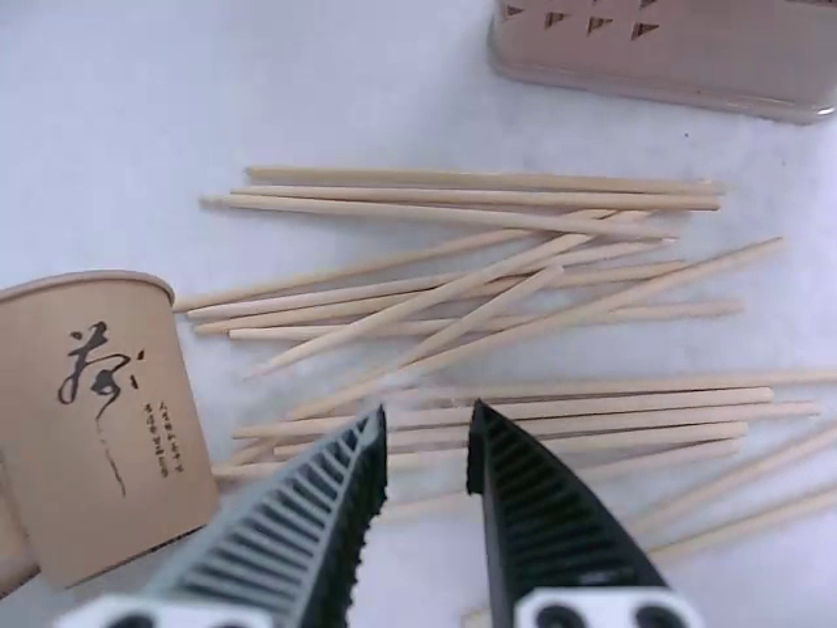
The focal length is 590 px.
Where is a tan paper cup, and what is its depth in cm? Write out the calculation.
Location: (106, 458)
Opposite edges: (64, 275), (128, 558)
Size in the image = √((128 - 64)² + (558 - 275)²) = 290 px
Actual size ≈ 8.8 cm
Depth = focal length · actual size / size in the image = 590 · 8.8 / 290 = 17.9 cm
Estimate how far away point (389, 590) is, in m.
0.212
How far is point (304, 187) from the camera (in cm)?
25.4
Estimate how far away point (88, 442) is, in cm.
17.6
